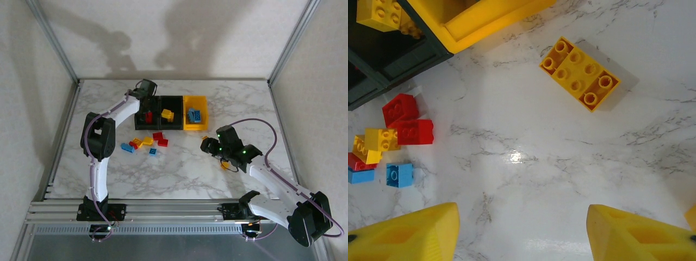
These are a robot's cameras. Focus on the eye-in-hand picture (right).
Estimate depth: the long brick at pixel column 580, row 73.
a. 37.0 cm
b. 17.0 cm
b
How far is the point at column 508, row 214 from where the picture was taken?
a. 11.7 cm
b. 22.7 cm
b
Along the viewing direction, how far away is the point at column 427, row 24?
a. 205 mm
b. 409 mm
a
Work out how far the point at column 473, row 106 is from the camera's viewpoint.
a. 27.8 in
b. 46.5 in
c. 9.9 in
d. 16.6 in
c
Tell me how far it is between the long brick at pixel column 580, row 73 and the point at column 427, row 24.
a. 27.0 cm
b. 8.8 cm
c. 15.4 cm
c
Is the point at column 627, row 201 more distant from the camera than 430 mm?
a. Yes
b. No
b
